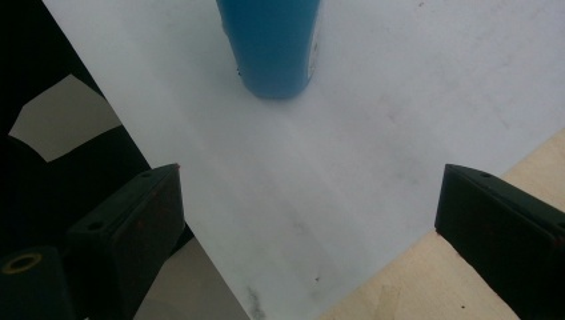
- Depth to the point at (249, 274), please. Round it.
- 0.21 metres.
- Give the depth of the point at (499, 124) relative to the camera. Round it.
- 0.20 metres.
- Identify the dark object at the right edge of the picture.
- It is one of the gripper's jaws.
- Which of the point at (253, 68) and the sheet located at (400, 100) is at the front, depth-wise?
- The point at (253, 68).
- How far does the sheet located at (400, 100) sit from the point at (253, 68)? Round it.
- 0.11 metres.
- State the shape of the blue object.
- Roughly cylindrical, tapering slightly downward
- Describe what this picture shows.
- A gripper's two dark jaws are open over a pale, scuffed surface with a blue, roughly cylindrical object standing on it near the top of the view.
